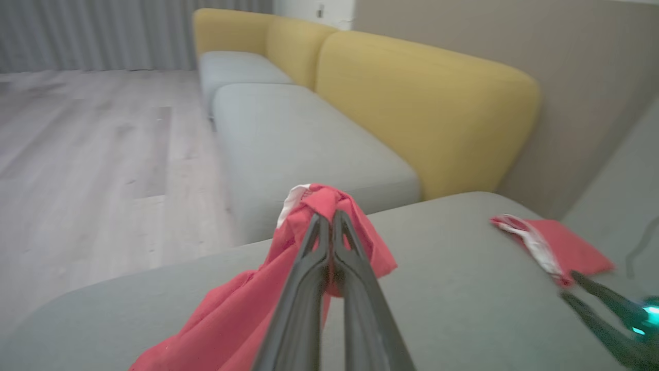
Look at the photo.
1. From where this photo was taken, how far away is the grey cushion at (x=453, y=299)? Report lengths in millimetres.
400 millimeters
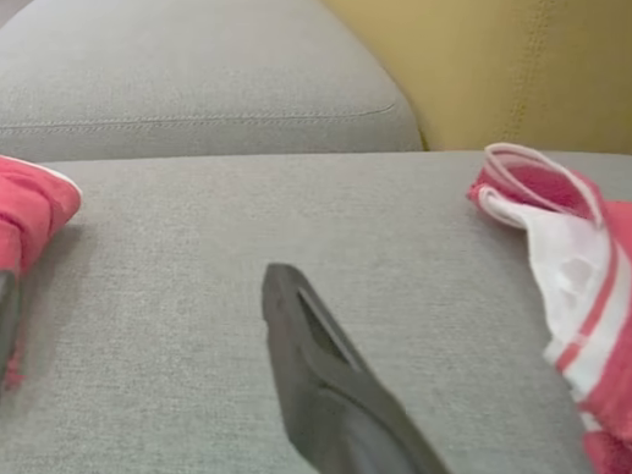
2. From where this photo was taken, how far away is the surface at (x=593, y=54)? Report lengths in millimetres.
557 millimeters
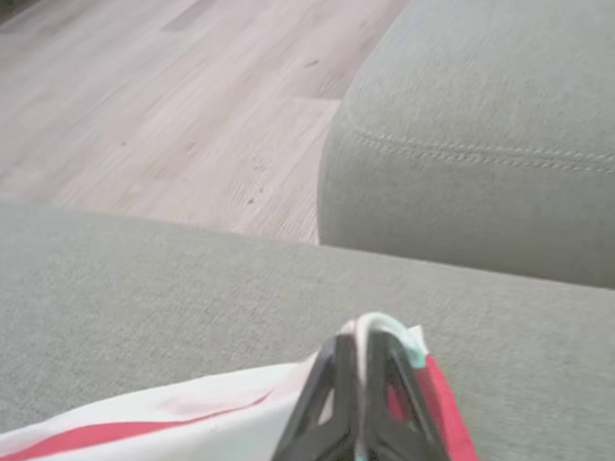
3. From where this photo was taken, how far away is the surface at (x=338, y=296)? Report lengths in millimetres.
254 millimeters
